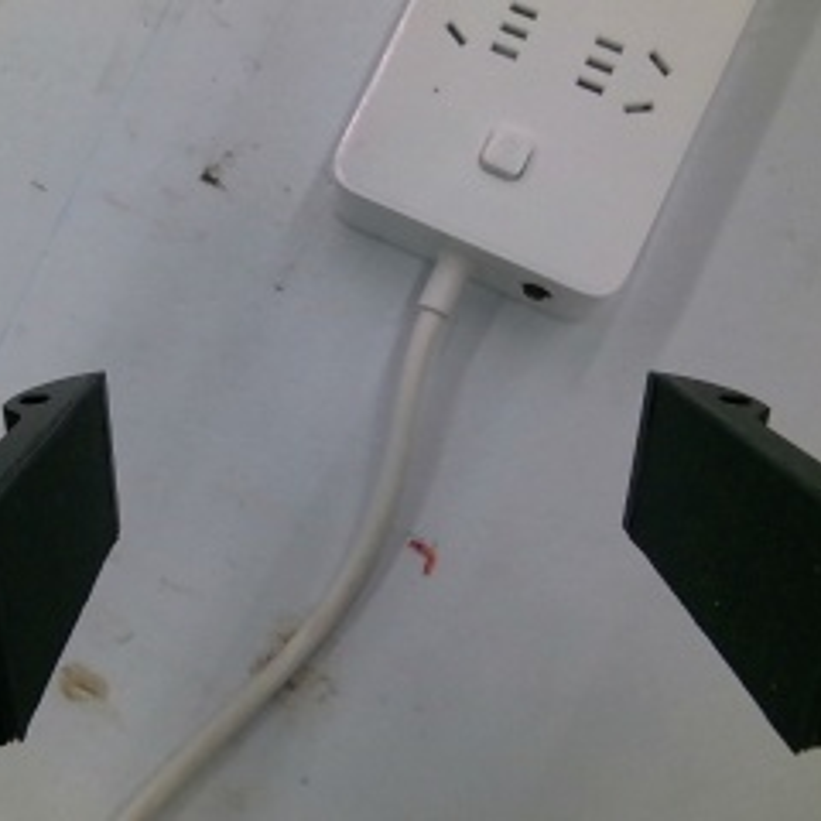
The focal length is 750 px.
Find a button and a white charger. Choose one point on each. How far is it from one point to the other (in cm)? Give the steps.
Button: at (507, 152), depth ≈ 20.1 cm
White charger: at (531, 107), depth ≈ 20.3 cm
Gap across the image ≈ 1.5 cm
Depth gap = 20.3 - 20.1 = 0.2 cm
Distance = sqrt(gap across the image^2 + depth gap^2) = sqrt(1.5^2 + 0.2^2) = 1.5 cm
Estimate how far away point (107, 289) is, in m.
0.240
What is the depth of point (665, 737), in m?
0.214
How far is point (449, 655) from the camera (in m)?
0.222
